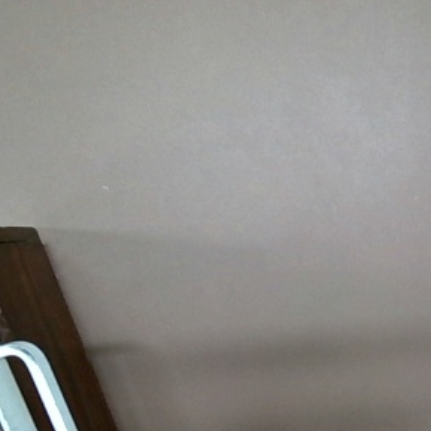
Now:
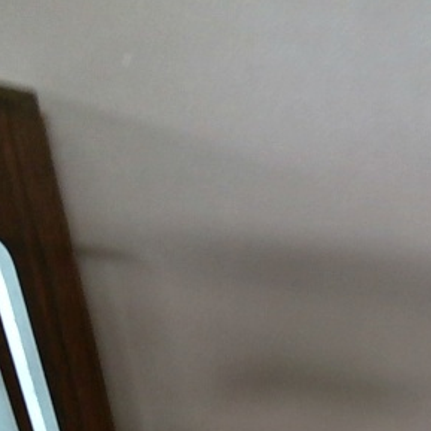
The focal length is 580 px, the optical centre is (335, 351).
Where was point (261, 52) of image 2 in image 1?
[211, 160]
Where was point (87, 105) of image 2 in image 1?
[78, 229]
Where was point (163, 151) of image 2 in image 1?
[146, 253]
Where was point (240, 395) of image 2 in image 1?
out of view
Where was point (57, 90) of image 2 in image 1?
[52, 223]
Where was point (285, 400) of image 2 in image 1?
out of view
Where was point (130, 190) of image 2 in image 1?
[125, 290]
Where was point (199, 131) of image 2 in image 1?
[173, 231]
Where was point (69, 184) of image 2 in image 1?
[73, 296]
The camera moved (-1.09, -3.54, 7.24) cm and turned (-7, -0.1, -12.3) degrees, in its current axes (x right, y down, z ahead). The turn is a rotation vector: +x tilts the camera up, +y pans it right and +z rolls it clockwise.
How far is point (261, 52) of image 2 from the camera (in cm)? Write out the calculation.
In image 1: (211, 160)
Lens distortion: small
Corrected for the turn = (211, 160) rotated by (7, 0.1, 12.3) degrees = (259, 55)
Parallax in y = 55 − 52 = 3 px, too small to triangulate
Estimated depth ≈ 40.6 cm
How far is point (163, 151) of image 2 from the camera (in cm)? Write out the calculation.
In image 1: (146, 253)
Lens distortion: small
Corrected for the turn = (146, 253) rotated by (7, 0.1, 12.3) degrees = (175, 139)
Parallax in x = 175 − 163 = 12 px
Pixels from centre = 175 − 335 = -160 px
Depth = (focal length × move right − pixels from centre × move ahead) ÷ parallax = (580 × (-1.09) − (-160) × 7.24) ÷ 12 = (-632.2 − (-1158.4)) ÷ 12 = 526.2 ÷ 12 = 43.9 cm
